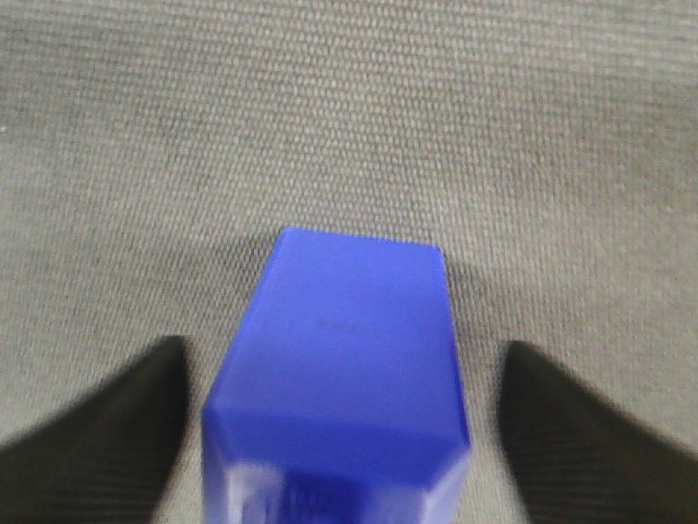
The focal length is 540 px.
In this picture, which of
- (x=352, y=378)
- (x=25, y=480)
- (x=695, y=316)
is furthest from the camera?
(x=695, y=316)

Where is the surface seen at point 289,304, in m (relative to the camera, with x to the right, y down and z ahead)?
(-0.013, 0.013, 0.116)

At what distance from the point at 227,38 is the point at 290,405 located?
92 millimetres

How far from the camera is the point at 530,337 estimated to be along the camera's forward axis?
0.527ft

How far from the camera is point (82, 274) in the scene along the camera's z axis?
171mm

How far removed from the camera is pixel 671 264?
0.146m

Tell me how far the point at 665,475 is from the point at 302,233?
0.320 ft

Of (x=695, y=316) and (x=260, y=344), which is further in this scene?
(x=695, y=316)

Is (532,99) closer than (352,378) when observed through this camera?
No

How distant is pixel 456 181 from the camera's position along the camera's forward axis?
143mm

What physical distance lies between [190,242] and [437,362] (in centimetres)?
8.9

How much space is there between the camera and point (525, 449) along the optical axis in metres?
0.104

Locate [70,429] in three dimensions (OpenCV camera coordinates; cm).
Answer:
(-4.0, 2.7, 7.8)

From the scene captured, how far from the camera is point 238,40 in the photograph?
0.134 meters

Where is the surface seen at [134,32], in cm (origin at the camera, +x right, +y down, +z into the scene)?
(-5.3, -5.3, 13.6)

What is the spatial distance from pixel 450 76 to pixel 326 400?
0.083 m

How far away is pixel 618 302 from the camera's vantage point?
0.152 m

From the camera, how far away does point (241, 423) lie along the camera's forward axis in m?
0.088

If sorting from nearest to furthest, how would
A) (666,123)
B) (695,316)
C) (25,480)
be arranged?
(25,480) < (666,123) < (695,316)

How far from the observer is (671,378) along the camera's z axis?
0.528ft

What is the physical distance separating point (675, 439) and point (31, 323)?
0.690 feet

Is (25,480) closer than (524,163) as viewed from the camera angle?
Yes

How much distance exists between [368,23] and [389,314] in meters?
0.069
